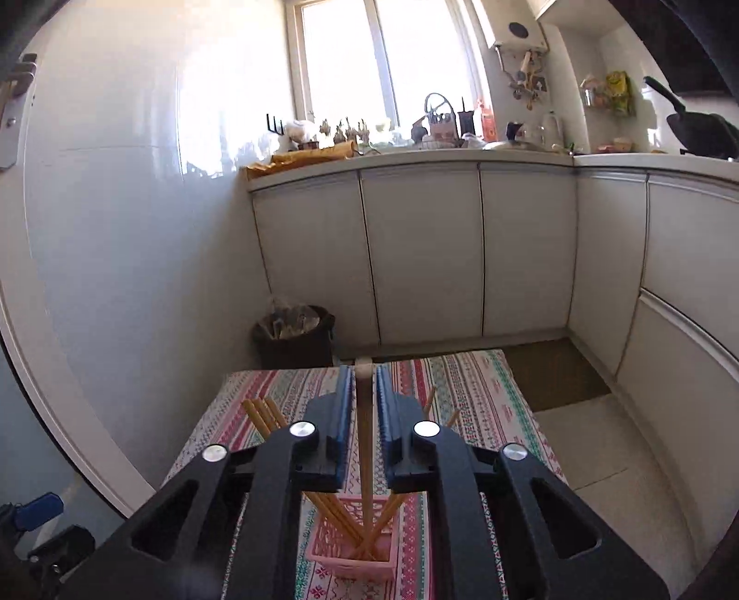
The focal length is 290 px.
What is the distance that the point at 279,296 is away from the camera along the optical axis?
3.482ft

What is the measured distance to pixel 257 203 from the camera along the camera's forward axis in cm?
93.7

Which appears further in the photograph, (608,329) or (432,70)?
(432,70)

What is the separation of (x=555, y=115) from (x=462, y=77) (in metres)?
0.567

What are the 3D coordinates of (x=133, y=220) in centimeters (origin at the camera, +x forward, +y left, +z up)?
(42.0, 47.4, 17.5)

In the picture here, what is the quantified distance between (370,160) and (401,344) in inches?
26.95

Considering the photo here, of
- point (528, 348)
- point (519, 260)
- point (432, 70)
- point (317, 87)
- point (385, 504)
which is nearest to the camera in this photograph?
point (385, 504)

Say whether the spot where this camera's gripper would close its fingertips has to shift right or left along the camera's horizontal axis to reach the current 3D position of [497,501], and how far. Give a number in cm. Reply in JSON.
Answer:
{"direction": "right", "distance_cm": 3.3}

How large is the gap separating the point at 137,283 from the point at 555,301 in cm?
133.0

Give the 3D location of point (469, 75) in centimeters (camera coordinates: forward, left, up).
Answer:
(113.5, -59.3, 130.2)

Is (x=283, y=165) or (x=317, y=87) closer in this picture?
(x=283, y=165)

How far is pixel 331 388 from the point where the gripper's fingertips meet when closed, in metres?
0.423

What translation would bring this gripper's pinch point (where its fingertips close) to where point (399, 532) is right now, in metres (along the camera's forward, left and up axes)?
(0.130, -0.040, -0.235)

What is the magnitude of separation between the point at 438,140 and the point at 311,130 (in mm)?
669

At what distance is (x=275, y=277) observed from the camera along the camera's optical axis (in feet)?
3.433

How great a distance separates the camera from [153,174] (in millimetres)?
459

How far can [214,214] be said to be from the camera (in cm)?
71.8

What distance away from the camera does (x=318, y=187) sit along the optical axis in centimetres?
89.8

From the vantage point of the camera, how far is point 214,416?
1.538ft

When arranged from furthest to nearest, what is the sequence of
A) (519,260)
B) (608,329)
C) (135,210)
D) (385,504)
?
(519,260) → (608,329) → (135,210) → (385,504)

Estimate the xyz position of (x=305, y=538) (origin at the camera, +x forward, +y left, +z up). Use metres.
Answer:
(0.258, 0.073, -0.286)

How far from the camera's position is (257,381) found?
57.0 cm

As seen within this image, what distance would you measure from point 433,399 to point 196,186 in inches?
30.39

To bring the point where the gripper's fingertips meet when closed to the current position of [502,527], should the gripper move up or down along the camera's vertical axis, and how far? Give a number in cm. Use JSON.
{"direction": "down", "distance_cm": 1.7}

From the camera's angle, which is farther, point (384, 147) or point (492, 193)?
point (384, 147)

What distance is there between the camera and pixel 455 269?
959mm

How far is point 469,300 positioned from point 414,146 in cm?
83.5
